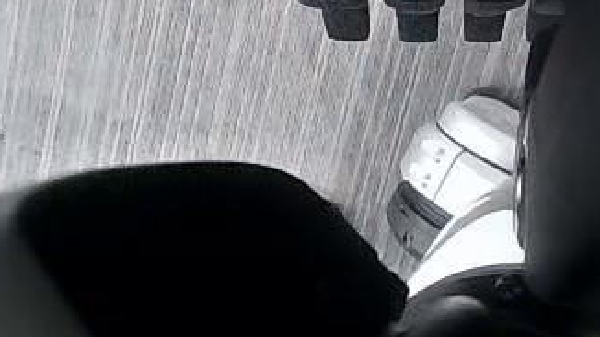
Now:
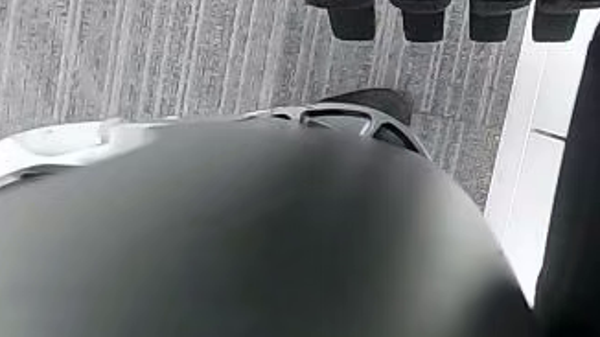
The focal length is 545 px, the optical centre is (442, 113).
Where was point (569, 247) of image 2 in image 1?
on the gripper
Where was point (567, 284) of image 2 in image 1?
on the gripper
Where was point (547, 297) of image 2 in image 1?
on the gripper
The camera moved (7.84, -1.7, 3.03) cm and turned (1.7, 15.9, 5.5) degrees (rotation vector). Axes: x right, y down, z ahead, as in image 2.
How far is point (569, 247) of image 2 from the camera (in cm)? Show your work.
Same point in image 1: it moves with the camera, so can't triangulate
Estimated depth ≈ 6.8 cm
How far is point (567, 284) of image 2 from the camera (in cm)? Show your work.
Same point in image 1: it moves with the camera, so can't triangulate
Estimated depth ≈ 6.7 cm
